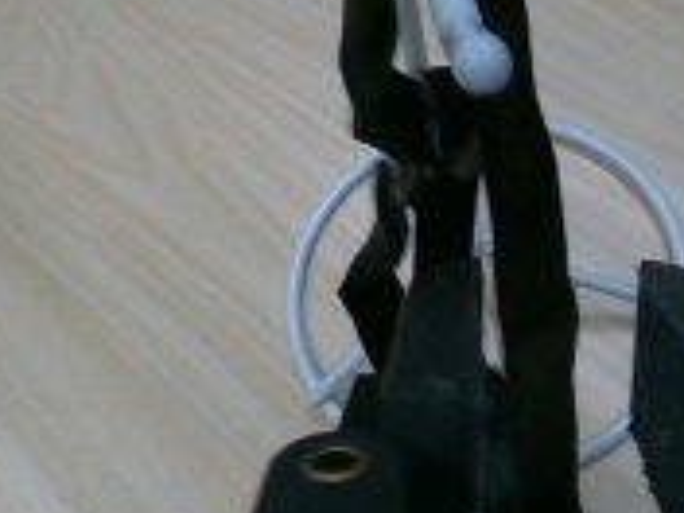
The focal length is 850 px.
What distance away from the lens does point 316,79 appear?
0.346 meters

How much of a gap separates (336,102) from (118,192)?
0.089 m

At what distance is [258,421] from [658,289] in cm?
19.9

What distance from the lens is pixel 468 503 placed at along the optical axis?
0.245 ft

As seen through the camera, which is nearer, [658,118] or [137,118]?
[658,118]

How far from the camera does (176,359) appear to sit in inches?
11.67

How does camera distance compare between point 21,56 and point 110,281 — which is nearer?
point 110,281

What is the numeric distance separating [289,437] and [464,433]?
0.205 m

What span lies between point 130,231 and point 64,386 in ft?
0.202

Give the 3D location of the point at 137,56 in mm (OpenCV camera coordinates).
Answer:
(-82, -83, 373)

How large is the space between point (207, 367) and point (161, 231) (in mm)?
60

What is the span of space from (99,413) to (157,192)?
0.286ft

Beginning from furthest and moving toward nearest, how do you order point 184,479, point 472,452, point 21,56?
point 21,56
point 184,479
point 472,452

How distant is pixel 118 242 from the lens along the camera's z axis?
1.071ft

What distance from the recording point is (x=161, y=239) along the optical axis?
0.323 m

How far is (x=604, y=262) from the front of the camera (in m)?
0.279

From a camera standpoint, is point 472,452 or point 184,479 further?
point 184,479

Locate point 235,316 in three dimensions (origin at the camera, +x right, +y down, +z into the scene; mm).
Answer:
(-35, 21, 300)

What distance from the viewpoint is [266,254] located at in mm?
310

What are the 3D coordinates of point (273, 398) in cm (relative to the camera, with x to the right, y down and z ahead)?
(-2.1, 4.6, 28.1)

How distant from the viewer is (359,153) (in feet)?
1.060

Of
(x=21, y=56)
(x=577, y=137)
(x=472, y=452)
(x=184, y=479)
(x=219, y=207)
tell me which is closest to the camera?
(x=472, y=452)

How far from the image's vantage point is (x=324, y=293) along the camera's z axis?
0.297 metres
